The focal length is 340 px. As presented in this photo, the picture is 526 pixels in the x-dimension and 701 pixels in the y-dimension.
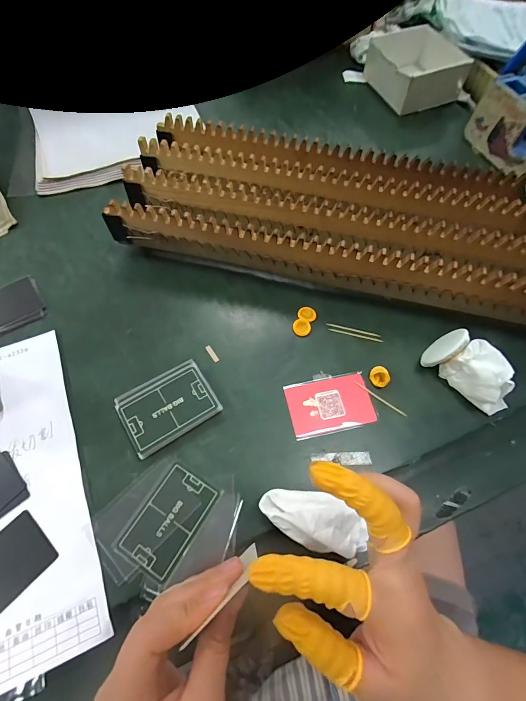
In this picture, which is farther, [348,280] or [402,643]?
[348,280]

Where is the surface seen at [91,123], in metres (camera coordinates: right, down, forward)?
(-0.277, -0.366, 0.540)

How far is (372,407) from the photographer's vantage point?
1.136 feet

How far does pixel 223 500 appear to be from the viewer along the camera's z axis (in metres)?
0.306

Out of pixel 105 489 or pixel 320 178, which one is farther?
pixel 320 178

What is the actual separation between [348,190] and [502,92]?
0.935 ft

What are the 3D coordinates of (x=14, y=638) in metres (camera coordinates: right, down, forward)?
(-0.190, 0.220, 0.256)

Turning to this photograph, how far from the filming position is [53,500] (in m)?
0.302

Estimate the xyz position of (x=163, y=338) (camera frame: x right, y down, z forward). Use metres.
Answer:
(-0.112, -0.014, 0.378)

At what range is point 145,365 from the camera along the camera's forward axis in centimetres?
36.4

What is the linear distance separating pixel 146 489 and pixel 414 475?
0.839 feet

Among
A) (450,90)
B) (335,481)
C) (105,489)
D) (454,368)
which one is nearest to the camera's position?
(335,481)

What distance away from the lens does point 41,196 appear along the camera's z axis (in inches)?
18.61

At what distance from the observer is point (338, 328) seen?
1.283 feet

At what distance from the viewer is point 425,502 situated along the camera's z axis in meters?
0.319

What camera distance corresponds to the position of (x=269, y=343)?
378mm

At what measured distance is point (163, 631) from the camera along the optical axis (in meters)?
0.165

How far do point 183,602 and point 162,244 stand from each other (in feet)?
1.141

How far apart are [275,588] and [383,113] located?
704 mm

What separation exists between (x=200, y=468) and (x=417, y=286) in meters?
0.293

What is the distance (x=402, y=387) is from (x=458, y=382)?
2.18 inches

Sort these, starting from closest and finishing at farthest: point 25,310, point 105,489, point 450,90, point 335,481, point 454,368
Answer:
point 335,481 < point 105,489 < point 454,368 < point 25,310 < point 450,90

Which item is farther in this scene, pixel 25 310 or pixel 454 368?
pixel 25 310
